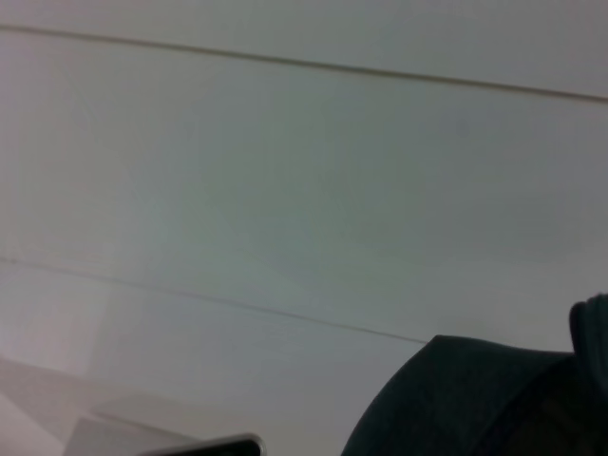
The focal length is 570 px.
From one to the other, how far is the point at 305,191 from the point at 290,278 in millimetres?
141

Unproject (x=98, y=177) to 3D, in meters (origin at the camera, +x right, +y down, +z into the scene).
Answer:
(-0.185, -0.046, 0.503)

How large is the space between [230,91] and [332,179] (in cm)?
10.1

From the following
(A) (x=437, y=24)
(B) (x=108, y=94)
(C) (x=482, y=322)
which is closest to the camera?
(A) (x=437, y=24)

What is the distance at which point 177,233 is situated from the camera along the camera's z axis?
1.802 feet

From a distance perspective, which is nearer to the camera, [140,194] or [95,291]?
[140,194]

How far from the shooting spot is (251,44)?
1.174 feet

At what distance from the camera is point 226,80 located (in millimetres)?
384

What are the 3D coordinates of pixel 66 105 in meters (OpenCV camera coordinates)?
(-0.184, -0.093, 0.438)

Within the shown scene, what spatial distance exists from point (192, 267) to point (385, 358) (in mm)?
237

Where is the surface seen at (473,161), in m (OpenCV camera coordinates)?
(0.111, -0.046, 0.392)

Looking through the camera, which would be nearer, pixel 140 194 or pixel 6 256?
pixel 140 194

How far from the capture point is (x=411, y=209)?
443 millimetres

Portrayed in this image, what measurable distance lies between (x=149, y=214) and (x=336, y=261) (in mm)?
178

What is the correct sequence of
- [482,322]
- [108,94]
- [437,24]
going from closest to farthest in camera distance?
[437,24], [108,94], [482,322]

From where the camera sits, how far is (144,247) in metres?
0.58

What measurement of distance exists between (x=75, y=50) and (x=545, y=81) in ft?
0.99

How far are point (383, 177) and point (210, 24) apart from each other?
15.9 cm

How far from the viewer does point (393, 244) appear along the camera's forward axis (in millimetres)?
484

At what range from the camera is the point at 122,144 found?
1.509ft

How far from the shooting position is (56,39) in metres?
0.39

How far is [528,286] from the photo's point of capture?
48.7 cm
